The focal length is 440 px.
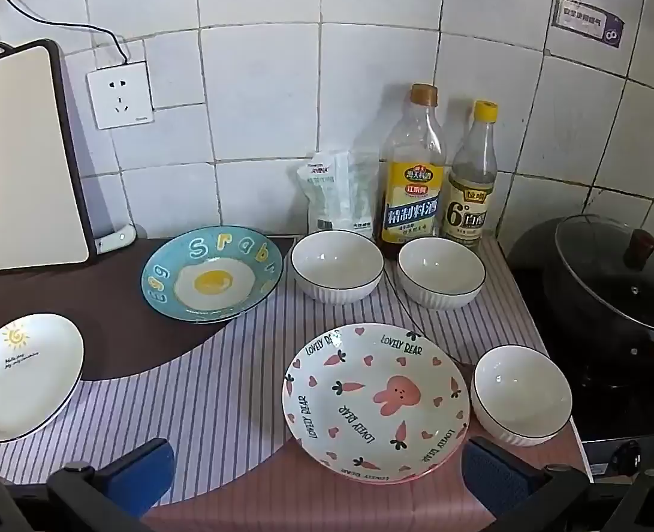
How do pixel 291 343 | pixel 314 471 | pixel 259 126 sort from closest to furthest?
pixel 314 471 < pixel 291 343 < pixel 259 126

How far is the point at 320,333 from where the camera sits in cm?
53.7

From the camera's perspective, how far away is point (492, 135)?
547 mm

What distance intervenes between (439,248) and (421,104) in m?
0.196

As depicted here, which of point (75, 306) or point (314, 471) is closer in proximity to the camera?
point (314, 471)

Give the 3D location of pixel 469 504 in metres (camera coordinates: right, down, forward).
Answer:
(0.142, 0.227, 0.375)

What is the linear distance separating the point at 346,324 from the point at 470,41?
0.404 metres

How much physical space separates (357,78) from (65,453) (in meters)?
0.570

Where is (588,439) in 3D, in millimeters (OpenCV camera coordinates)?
(342, 208, 472)

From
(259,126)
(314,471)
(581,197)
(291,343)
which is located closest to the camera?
(314,471)

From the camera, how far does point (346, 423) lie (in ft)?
1.430

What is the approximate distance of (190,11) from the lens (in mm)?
473

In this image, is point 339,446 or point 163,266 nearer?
point 339,446

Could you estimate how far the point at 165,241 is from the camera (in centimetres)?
67.5

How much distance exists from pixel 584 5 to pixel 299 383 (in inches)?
24.13

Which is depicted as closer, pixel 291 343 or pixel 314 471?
pixel 314 471

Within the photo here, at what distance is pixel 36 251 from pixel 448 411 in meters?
0.648

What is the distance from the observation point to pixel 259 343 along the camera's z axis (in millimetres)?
523

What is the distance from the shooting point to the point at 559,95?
542 mm

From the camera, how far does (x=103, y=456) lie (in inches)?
15.63

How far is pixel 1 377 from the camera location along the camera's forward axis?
463mm

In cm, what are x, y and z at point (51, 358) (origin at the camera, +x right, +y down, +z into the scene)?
(-35.4, 10.6, 48.5)

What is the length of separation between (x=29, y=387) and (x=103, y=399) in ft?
0.383
